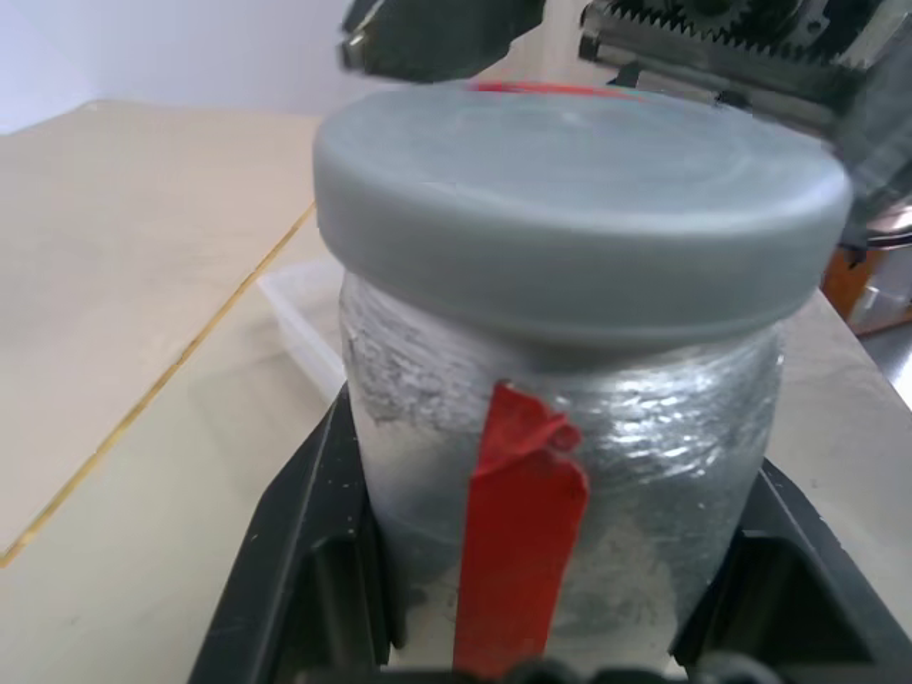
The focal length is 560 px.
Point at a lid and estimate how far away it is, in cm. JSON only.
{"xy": [533, 234], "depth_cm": 5.4}
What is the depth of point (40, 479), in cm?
24.8
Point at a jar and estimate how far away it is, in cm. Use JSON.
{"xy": [603, 252], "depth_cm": 5.3}
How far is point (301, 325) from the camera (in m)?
0.301
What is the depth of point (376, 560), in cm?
6.4
